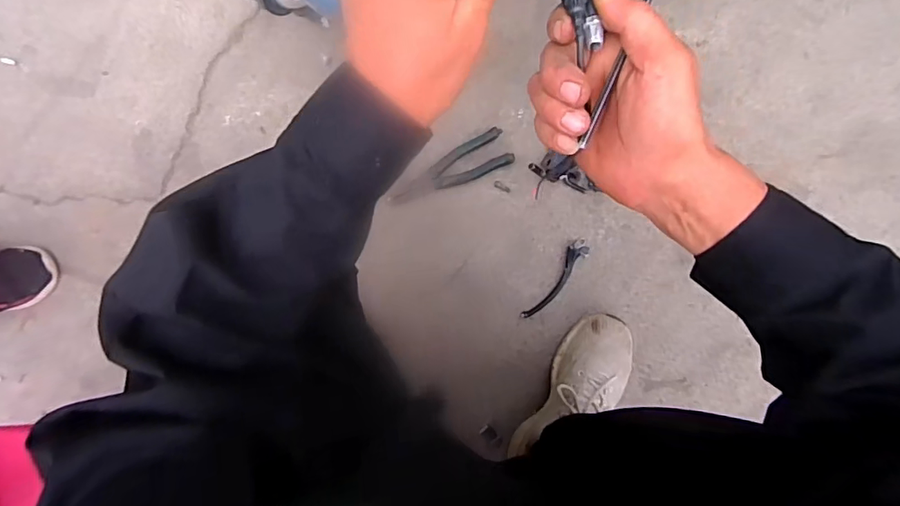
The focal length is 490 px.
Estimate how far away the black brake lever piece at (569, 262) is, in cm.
72.1
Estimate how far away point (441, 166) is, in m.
0.71
